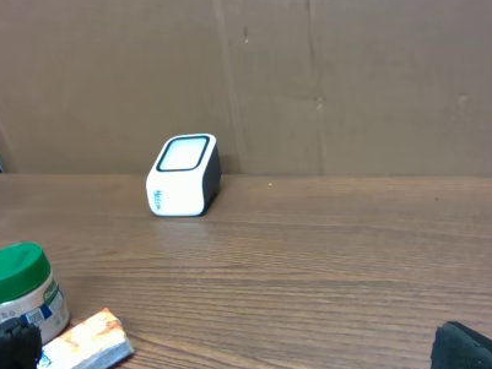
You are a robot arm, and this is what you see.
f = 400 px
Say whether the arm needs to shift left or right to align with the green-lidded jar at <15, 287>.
Left

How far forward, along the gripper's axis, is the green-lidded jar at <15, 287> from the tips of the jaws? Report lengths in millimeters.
205 mm

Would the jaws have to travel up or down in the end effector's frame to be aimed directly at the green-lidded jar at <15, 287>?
Down

